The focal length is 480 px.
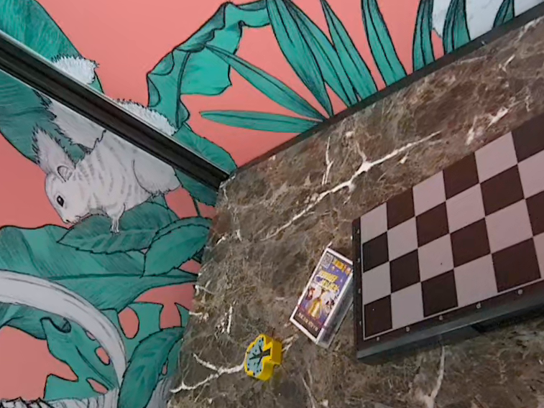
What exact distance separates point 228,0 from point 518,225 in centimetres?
40.5

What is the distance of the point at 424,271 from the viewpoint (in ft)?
1.339

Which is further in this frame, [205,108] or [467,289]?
[205,108]

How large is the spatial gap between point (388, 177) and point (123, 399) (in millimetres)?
518

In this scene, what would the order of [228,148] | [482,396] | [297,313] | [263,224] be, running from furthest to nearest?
[228,148] > [263,224] > [297,313] > [482,396]

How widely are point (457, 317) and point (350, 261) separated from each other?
153 mm

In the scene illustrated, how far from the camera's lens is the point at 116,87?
2.565 feet

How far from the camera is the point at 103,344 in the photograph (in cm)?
73.6

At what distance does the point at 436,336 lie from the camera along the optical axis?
0.378 metres

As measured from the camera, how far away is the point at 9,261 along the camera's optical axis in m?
0.686

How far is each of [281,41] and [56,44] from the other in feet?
1.099

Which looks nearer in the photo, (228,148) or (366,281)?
(366,281)

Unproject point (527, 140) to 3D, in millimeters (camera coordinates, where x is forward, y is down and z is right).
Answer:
(385, -44, 201)

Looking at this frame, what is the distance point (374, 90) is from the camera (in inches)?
25.86

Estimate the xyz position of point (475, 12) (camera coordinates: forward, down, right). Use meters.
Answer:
(0.531, -0.182, 0.213)

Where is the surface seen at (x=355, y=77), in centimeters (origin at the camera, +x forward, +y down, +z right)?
(64.6, -14.6, 10.8)

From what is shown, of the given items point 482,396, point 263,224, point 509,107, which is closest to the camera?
point 482,396

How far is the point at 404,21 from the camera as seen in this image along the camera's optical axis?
56.0cm

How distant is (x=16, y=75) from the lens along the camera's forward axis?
0.753 metres

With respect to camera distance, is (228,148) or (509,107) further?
(228,148)

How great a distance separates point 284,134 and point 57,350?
1.494 feet

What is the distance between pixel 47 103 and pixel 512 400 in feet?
2.420

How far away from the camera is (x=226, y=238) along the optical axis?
0.784 metres
